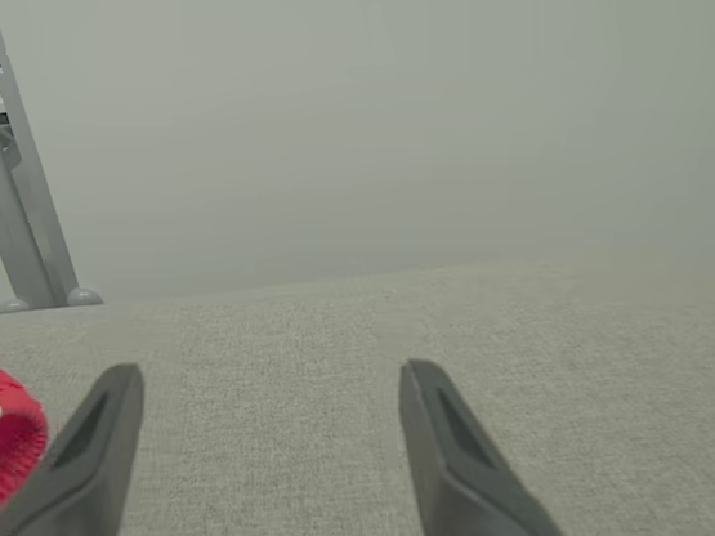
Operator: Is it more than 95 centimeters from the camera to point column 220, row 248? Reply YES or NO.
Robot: NO.
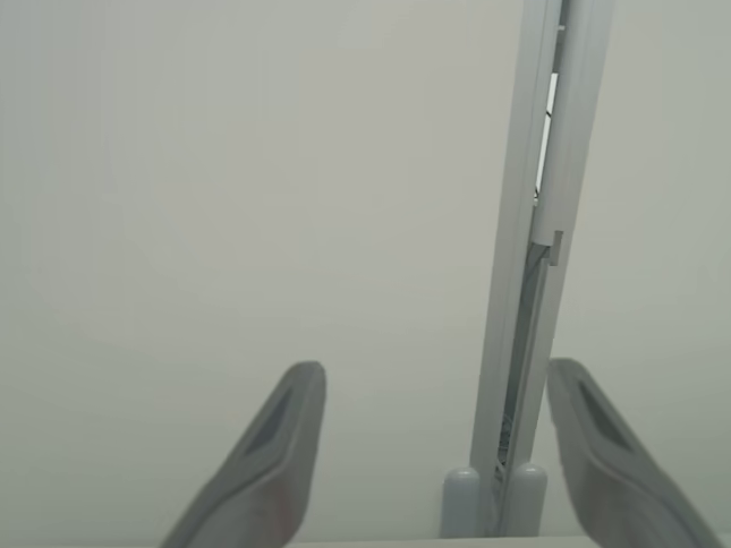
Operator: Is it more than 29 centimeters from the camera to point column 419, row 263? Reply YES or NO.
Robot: YES.
